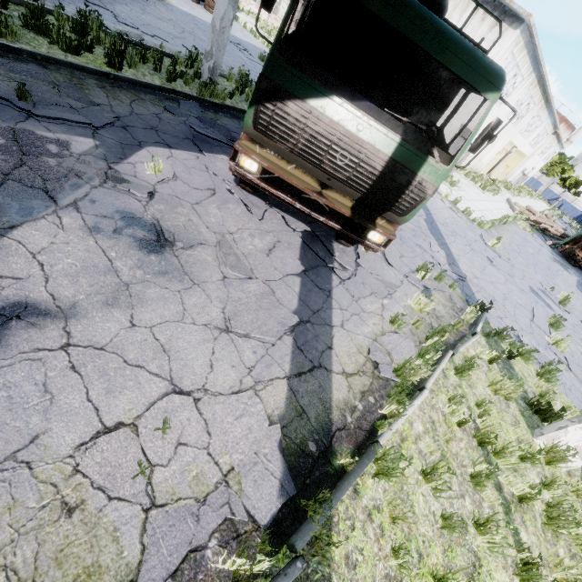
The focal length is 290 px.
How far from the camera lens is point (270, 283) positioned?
15.2ft

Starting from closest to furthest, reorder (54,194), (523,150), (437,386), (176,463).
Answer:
(176,463) → (54,194) → (437,386) → (523,150)

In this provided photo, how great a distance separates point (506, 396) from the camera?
5336 mm

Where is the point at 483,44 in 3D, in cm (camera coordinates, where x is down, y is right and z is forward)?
(-1445, 1126, 1703)

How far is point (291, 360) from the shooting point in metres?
3.84

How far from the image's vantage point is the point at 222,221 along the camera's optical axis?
16.7 feet

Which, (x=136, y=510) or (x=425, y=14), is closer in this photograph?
(x=136, y=510)

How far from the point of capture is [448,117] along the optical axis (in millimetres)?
5016

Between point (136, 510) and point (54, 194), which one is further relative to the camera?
point (54, 194)

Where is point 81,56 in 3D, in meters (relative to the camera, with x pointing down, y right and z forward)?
(-5.40, -4.83, 6.71)

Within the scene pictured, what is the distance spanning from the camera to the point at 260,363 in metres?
3.59

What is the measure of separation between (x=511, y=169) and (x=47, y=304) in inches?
1885

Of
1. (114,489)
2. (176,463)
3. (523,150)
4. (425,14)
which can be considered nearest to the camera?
(114,489)

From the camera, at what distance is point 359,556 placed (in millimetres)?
2723

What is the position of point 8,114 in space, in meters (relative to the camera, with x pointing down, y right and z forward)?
(-2.67, -4.26, 4.39)

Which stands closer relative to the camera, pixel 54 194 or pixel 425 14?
pixel 425 14

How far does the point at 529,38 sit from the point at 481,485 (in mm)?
25059

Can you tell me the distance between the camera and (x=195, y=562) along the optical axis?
7.20 feet

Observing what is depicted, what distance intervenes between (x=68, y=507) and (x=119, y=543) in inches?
17.4

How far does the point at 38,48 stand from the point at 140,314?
22.8 ft

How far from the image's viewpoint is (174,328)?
3357 millimetres

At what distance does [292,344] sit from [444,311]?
455cm

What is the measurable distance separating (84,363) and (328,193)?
3847mm
